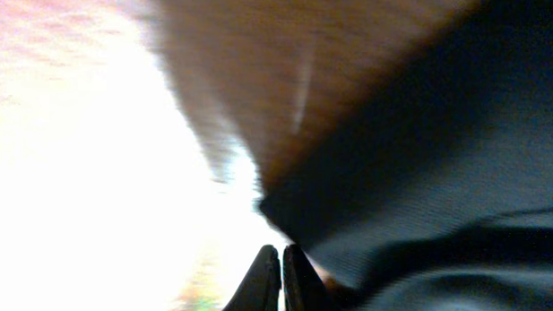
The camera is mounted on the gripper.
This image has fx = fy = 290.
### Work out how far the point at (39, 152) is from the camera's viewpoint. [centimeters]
Maybe 8.1 centimetres.

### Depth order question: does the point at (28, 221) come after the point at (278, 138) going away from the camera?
yes

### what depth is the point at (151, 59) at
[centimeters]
Roughly 6.4 centimetres from the viewpoint.

